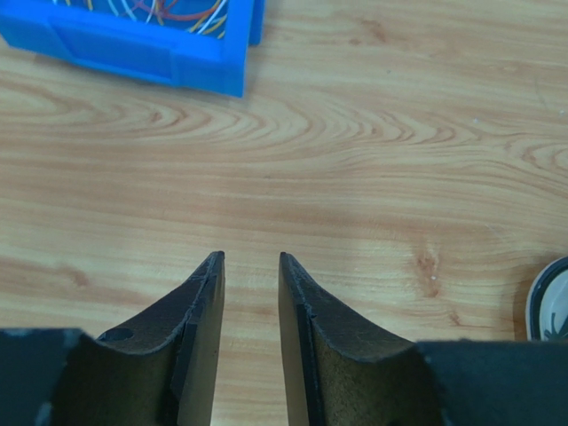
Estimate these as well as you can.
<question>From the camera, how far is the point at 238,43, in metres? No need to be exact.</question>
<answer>0.20 m</answer>
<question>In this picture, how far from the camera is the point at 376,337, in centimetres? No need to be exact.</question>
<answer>8 cm</answer>
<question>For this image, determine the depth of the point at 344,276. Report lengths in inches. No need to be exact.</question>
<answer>9 in</answer>
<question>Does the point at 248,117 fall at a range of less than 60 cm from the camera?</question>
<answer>Yes</answer>
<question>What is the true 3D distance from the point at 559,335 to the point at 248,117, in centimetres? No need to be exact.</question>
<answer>23 cm</answer>
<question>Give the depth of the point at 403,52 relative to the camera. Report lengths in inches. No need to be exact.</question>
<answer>11 in</answer>
